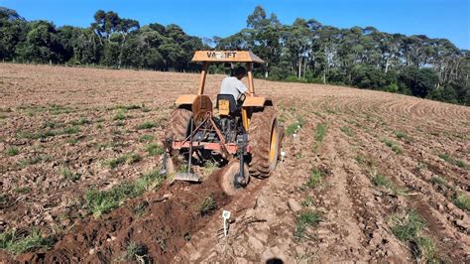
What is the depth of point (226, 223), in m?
4.359
